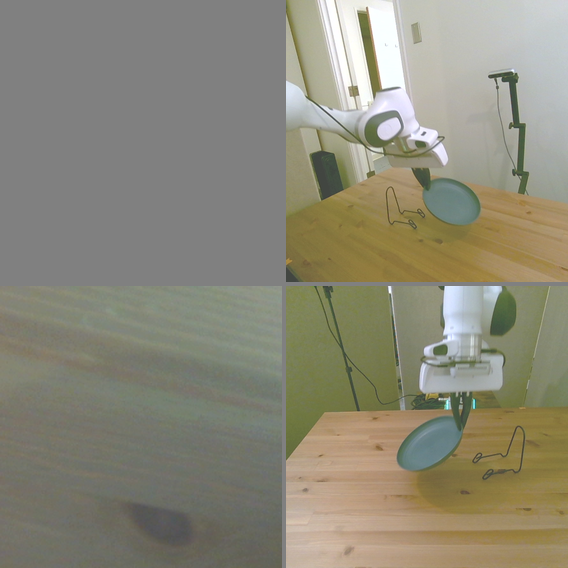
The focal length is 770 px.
(1) How much distance separates the camera from the spot at column 141, row 565? Reply in plain English.
Solution: That's 295 mm.
(2) Looking at this photo, what's the depth of the spot at column 0, row 365? Reply in plain English.
Solution: It's roughly 318 mm from the lens.
(3) Estimate how far from the lens the spot at column 250, row 438 is. Reply in plain English.
Solution: Looks like 319 mm.
(4) Kindly provide the distance between the spot at column 141, row 565 and the spot at column 106, row 565. Reply in plain English.
Solution: Best guess: 13 mm.
(5) I want to know how far the spot at column 106, row 565 is from the camera. Reply in plain English.
Solution: The camera is 294 mm from the spot at column 106, row 565.
(6) Please verify whether the lens is less than 600 mm from the spot at column 129, row 458.
Solution: yep
(7) Compute the depth of the spot at column 244, row 332 in camera coordinates. Reply in plain English.
Solution: 335 mm, roughly.
